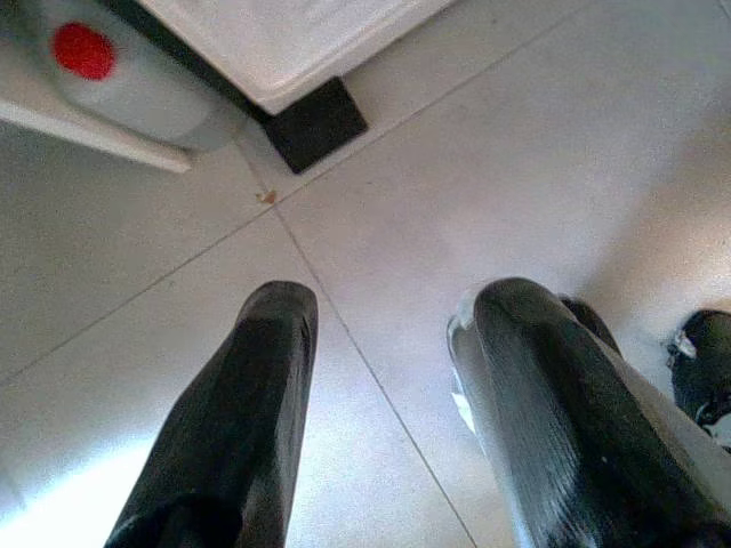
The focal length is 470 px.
Prompt: Does the camera see the spot at [690, 335] at a greater distance than the red cap at [86, 50]?
Response: Yes.

Prompt: What's the camera's distance to the tiled floor at [480, 171]?
Response: Estimated at 56.9 centimetres.

Prompt: Camera-wise, the spot at [299, 218] or the spot at [119, 129], which is closer?
Response: The spot at [119, 129].

Prompt: Find the distance between the tiled floor at [480, 171] and the red cap at [86, 50].
Response: It's about 41.8 centimetres.

